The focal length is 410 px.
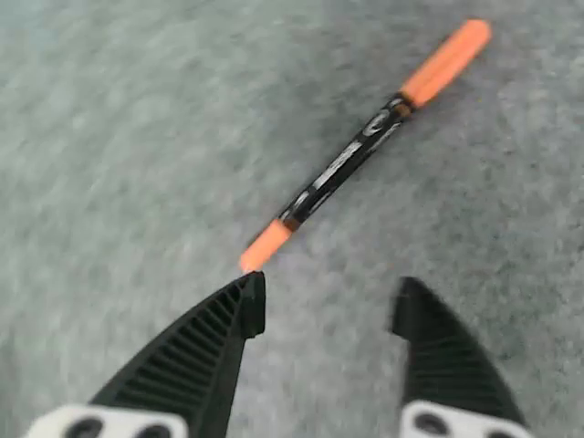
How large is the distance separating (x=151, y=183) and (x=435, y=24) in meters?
0.155

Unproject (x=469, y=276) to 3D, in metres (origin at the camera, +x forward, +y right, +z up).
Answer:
(0.184, 0.075, -0.025)

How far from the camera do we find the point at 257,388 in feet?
0.657

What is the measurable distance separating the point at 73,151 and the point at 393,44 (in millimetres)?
169

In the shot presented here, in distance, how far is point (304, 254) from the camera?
196 millimetres

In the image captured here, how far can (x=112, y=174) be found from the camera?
0.212m

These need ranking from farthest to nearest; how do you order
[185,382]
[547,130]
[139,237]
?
[139,237]
[547,130]
[185,382]

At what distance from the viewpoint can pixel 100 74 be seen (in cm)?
21.3

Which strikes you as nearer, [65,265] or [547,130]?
[547,130]

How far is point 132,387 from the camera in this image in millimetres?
84

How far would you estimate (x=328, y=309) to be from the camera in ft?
0.638

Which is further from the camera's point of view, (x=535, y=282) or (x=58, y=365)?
(x=58, y=365)

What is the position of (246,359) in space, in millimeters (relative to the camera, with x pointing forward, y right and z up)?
(201, -26, -68)

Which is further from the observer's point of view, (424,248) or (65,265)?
(65,265)

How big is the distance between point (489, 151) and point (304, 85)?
0.090 m

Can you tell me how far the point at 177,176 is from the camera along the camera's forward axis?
20.6 cm

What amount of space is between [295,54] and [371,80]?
3.9cm

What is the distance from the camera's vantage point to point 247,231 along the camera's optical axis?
0.658 feet

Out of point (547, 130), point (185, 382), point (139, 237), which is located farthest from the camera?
point (139, 237)

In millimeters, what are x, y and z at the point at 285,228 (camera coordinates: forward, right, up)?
(194, -7, -4)

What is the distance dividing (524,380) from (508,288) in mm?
40

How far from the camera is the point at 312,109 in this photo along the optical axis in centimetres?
19.5

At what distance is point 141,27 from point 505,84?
177mm
